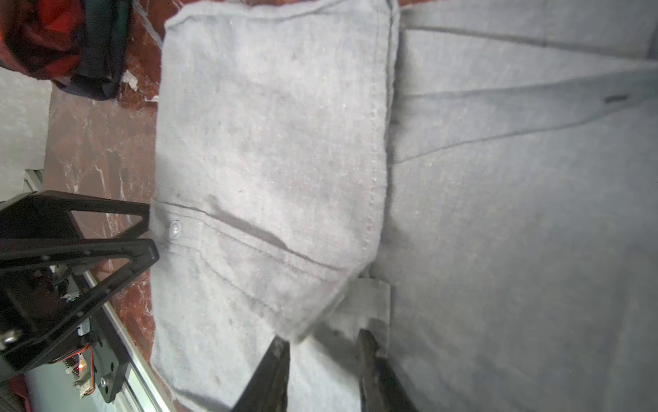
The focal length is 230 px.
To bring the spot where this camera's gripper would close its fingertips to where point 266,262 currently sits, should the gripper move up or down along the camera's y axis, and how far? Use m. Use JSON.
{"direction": "up", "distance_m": 0.024}

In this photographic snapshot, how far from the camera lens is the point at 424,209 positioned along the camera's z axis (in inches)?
3.68

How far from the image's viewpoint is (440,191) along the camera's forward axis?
90 millimetres

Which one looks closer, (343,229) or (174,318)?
(343,229)

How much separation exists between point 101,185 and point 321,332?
32.3cm

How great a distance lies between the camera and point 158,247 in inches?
6.81

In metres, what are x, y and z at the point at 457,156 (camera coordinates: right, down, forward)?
(0.051, -0.018, 0.087)

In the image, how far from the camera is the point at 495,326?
0.289 ft

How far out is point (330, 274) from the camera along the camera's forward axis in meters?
0.10

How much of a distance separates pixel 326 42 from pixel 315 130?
0.03 m

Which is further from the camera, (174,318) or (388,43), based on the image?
(174,318)

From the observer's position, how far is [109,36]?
226 mm

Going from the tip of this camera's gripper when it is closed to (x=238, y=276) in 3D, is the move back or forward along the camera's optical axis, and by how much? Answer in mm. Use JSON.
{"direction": "forward", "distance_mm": 33}

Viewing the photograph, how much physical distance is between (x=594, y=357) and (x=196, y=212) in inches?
7.43

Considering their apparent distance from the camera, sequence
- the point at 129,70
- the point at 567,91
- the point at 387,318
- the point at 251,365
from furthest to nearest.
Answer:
the point at 129,70 → the point at 251,365 → the point at 387,318 → the point at 567,91

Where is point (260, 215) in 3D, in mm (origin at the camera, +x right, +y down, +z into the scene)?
(-31, 4, 120)

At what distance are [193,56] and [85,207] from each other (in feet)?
0.47

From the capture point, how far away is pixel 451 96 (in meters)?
0.09

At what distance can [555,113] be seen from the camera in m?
0.07

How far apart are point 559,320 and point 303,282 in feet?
0.31

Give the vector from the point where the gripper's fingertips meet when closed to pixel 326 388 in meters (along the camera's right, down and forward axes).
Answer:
(0.004, 0.031, 0.016)

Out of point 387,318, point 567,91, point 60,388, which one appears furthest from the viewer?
point 60,388

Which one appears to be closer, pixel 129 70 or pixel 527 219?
pixel 527 219

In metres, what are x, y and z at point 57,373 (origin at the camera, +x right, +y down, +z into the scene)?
(-0.424, 0.250, 0.371)

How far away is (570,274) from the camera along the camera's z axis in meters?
0.08

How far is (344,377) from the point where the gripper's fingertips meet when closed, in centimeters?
2.7

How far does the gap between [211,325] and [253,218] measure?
0.07 meters
